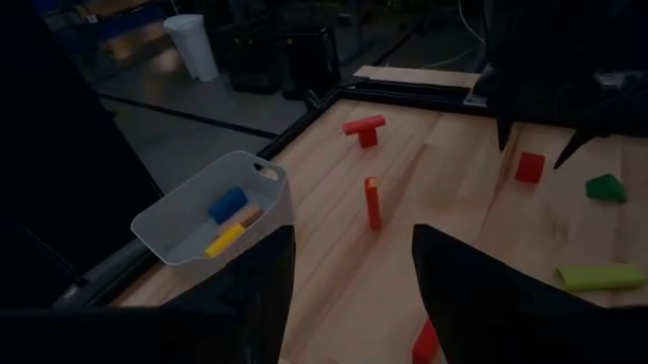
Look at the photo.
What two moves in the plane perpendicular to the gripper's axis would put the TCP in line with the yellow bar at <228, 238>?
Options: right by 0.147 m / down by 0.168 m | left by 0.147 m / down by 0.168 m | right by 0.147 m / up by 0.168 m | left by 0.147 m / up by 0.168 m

left by 0.147 m / down by 0.168 m

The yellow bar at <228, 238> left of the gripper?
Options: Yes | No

Yes

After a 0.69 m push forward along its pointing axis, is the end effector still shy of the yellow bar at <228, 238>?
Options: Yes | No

No

